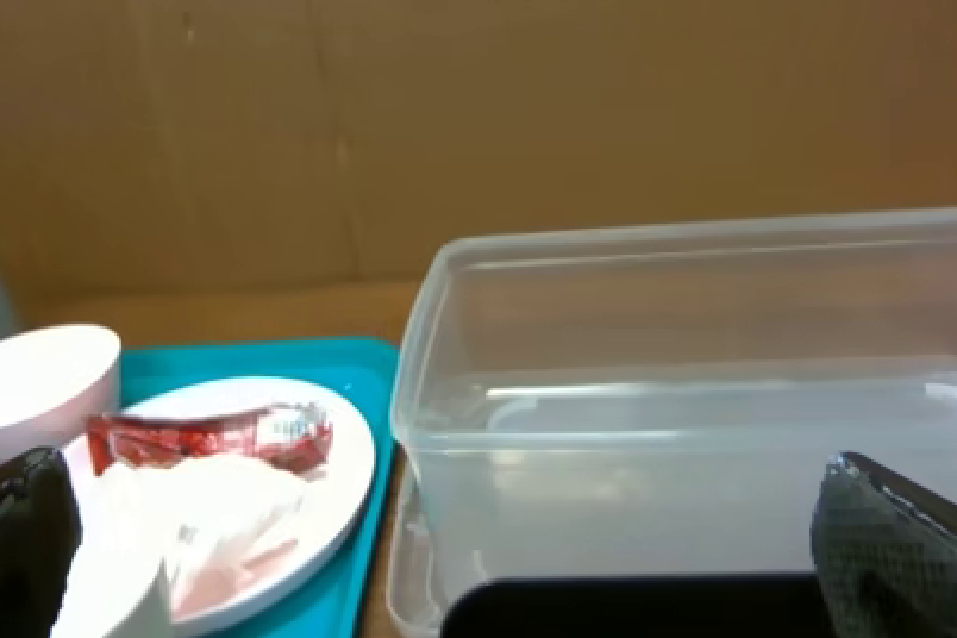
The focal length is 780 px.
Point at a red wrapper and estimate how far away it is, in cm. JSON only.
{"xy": [213, 439], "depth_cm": 43.0}
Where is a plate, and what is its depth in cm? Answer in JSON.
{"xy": [329, 484], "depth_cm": 40.6}
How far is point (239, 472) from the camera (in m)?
0.389
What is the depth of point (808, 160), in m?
0.582
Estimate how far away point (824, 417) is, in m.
0.413
